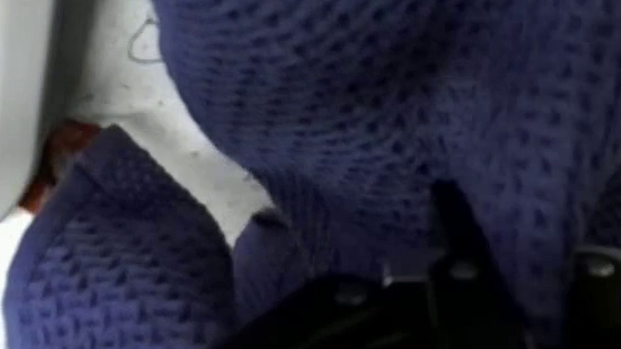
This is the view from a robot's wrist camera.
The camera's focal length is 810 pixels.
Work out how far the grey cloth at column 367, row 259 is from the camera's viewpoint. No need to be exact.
no grey cloth in view
Find a crumpled purple cloth. Give the pixel, then the depth in centimetres.
column 397, row 13, 14 centimetres
